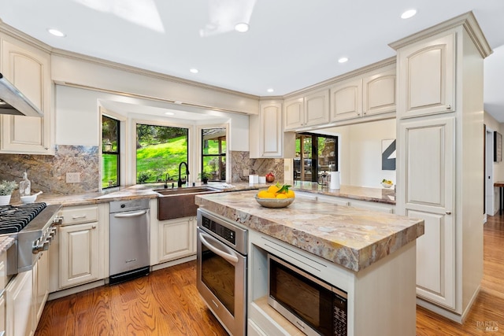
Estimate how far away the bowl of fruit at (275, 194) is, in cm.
157.9
